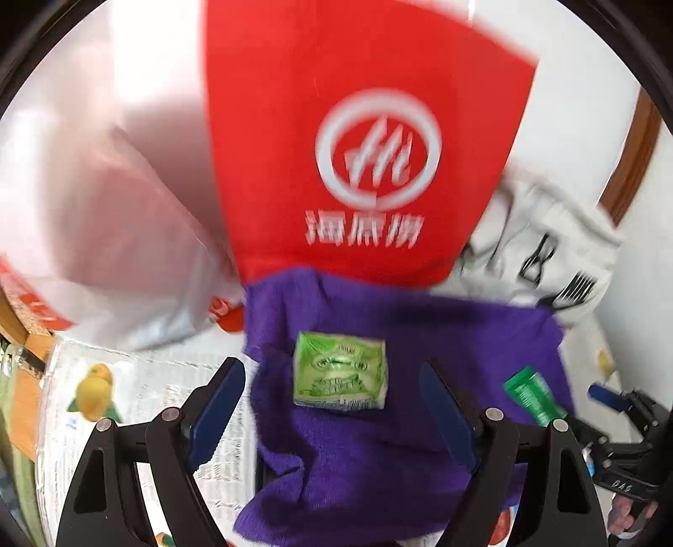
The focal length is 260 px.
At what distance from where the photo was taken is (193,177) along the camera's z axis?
22.2 centimetres

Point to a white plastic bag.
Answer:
(105, 219)

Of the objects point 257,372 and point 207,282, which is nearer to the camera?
point 257,372

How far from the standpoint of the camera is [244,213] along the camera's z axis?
0.612ft

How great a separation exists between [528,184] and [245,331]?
311mm

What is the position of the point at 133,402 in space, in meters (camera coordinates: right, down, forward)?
(-0.185, 0.103, 0.171)

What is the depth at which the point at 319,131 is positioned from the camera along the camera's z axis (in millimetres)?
139

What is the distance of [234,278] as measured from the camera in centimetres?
26.0

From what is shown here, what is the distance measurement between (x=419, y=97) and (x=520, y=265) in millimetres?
214

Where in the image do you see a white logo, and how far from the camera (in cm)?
(370, 160), 15.8 cm

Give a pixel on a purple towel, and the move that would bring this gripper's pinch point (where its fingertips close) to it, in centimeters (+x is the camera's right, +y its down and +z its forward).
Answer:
[405, 393], offset (6.5, 5.5, 8.1)

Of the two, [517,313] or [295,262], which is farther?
[517,313]

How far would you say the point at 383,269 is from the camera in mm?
247

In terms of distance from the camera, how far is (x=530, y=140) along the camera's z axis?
24.4cm

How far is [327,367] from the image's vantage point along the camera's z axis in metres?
0.187

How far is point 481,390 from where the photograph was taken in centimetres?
21.8

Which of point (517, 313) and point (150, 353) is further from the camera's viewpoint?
point (517, 313)

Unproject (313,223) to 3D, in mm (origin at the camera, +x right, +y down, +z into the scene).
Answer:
(-15, -54, 199)

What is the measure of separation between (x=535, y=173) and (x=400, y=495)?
0.321 metres

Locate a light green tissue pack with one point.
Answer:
[341,371]

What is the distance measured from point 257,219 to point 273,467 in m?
0.185
